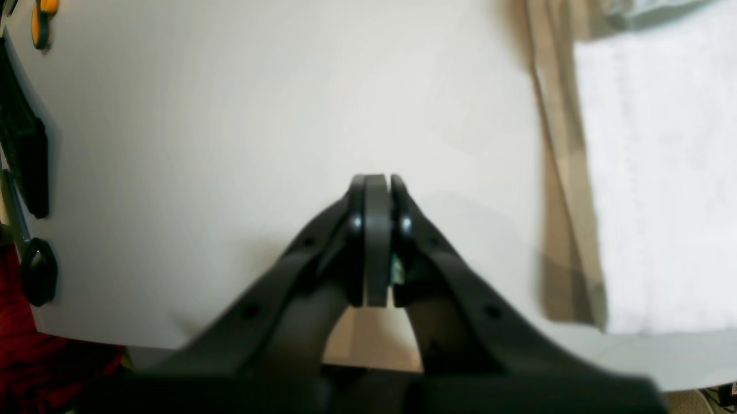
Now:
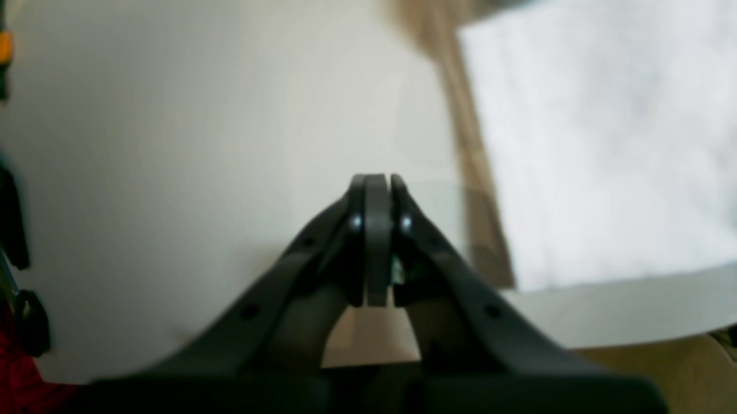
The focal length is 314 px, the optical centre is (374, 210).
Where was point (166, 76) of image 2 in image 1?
[216, 56]
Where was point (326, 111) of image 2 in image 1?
[374, 117]
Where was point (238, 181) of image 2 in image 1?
[270, 170]
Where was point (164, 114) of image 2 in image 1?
[208, 92]
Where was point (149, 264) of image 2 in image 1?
[167, 235]
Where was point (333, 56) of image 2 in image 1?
[391, 65]
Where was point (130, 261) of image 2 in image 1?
[149, 230]
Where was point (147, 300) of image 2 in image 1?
[158, 270]
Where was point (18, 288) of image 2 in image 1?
[30, 236]
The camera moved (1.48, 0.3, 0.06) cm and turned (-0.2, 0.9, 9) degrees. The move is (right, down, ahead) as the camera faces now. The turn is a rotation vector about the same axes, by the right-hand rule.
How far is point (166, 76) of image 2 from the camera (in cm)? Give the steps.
Match in image 1: (216, 56)
Lens distortion: small
With the camera's turn undone = (216, 56) rotated by (0.2, -0.9, -9) degrees = (187, 81)
Parallax in x = 187 - 166 = 21 px
Pixels from centre = 187 - 374 = -187 px
Depth = (focal length · move right - pixels from centre · move ahead) / parallax = (314 · 1.48 - (-187) · 0.06) / 21 = (464.72 - (-11.22)) / 21 = 475.94 / 21 = 22.7 cm
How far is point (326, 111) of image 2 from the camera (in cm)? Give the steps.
Match in image 1: (374, 117)
Lens distortion: small
With the camera's turn undone = (374, 117) rotated by (0.2, -0.9, -9) degrees = (354, 117)
Parallax in x = 354 - 326 = 28 px
Pixels from centre = 354 - 374 = -20 px
Depth = (focal length · move right - pixels from centre · move ahead) / parallax = (314 · 1.48 - (-20) · 0.06) / 28 = (464.72 - (-1.2)) / 28 = 465.92 / 28 = 16.6 cm
